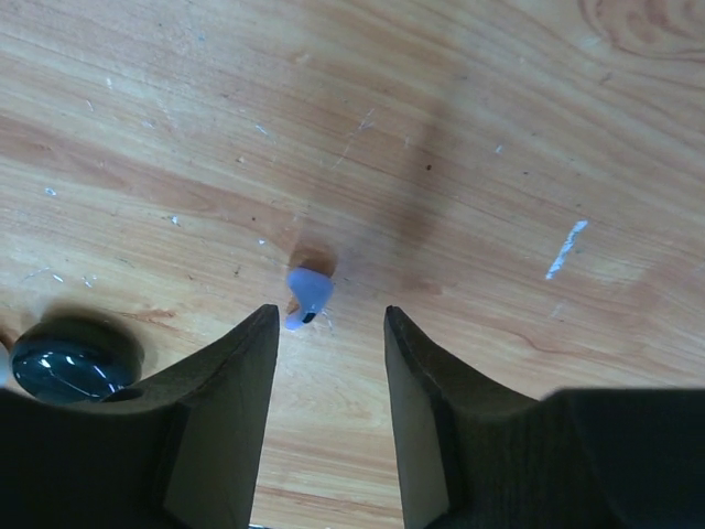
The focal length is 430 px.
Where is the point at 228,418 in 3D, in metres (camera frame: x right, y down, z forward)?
(-0.024, 0.031, 0.085)

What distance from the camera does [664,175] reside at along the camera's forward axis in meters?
0.128

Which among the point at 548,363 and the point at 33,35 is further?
the point at 548,363

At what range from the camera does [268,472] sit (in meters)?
0.259

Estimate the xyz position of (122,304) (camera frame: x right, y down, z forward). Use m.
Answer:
(-0.090, 0.017, 0.169)

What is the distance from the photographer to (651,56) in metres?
0.107

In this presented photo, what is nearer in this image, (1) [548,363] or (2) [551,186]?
(2) [551,186]

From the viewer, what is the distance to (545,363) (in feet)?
0.610

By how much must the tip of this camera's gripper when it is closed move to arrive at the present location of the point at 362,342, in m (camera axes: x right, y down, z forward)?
(0.012, 0.014, 0.031)

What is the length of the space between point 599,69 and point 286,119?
8.3cm

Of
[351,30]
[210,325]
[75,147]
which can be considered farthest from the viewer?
[210,325]

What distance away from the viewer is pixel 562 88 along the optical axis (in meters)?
0.113

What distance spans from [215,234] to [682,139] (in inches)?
5.71

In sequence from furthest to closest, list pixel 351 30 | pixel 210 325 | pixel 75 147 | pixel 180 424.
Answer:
1. pixel 210 325
2. pixel 75 147
3. pixel 351 30
4. pixel 180 424

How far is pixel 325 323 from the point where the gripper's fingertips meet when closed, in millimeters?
25

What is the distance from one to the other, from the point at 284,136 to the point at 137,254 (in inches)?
2.86

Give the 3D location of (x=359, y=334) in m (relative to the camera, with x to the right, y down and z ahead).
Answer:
(0.004, 0.030, 0.177)

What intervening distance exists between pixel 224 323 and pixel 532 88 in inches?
5.40

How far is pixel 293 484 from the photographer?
26.8 centimetres

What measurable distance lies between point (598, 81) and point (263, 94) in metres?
0.089

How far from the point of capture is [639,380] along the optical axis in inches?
7.58

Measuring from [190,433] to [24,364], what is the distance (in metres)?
0.141

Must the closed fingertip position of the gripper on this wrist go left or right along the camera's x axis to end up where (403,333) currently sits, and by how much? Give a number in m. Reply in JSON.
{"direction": "right", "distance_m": 0.021}

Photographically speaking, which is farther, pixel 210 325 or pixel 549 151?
pixel 210 325

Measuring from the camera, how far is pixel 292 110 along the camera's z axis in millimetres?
119

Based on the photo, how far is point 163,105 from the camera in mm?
118

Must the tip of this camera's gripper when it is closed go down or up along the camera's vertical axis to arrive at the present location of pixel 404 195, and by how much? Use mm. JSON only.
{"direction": "up", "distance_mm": 40}
